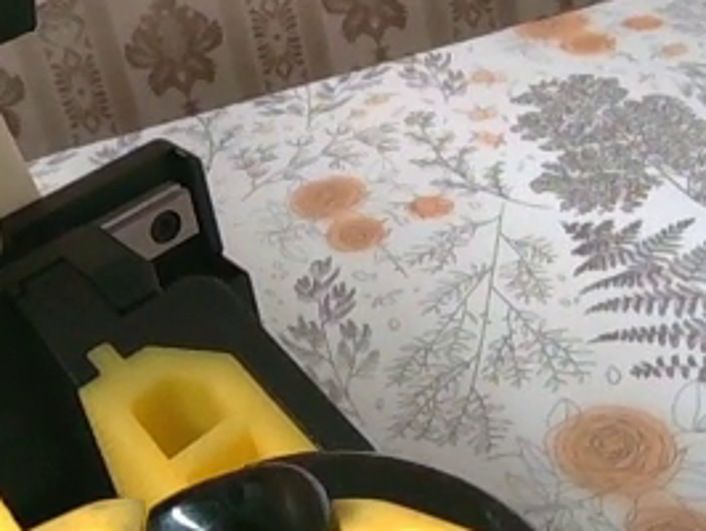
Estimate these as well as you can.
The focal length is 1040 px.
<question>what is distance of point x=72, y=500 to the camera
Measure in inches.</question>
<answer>Around 6.4 inches</answer>
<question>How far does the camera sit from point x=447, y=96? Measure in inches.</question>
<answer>Around 23.6 inches</answer>
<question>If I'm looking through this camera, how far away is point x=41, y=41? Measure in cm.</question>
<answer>Around 67.2 centimetres</answer>
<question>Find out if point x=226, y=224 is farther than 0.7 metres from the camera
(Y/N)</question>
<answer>N</answer>
